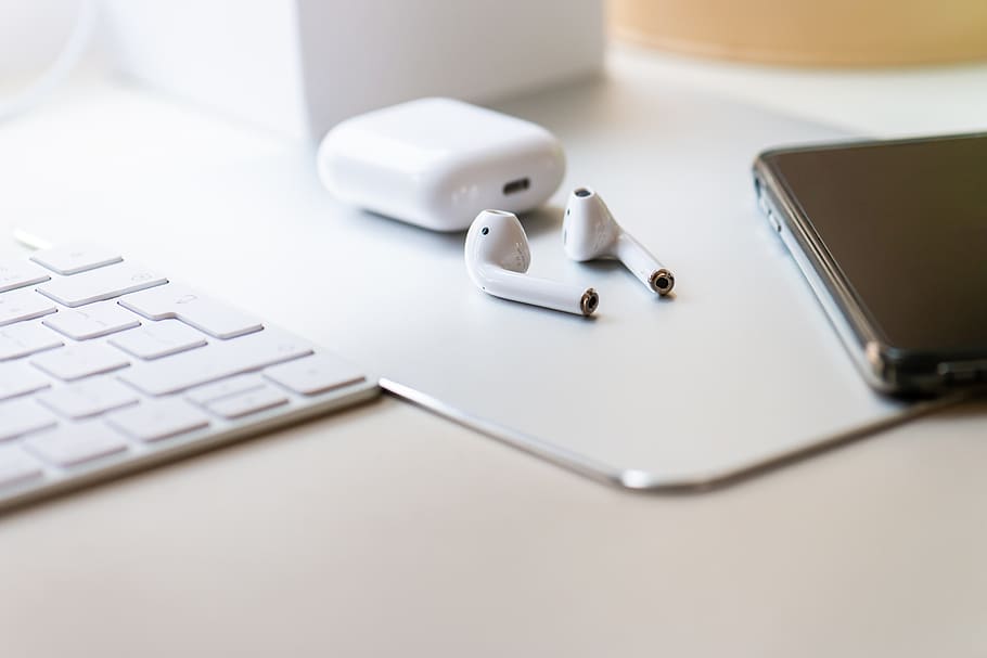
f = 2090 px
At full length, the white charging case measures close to 5cm.
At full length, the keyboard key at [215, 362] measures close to 3cm.
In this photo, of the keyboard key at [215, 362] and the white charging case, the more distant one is the white charging case.
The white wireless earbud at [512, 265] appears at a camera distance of 43cm.
